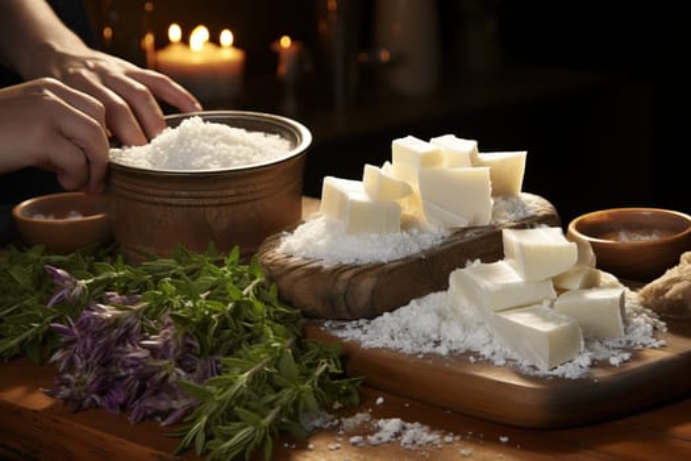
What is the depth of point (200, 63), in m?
2.271
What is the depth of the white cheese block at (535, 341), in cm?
129.7
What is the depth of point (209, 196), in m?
1.492
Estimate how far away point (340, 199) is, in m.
1.433
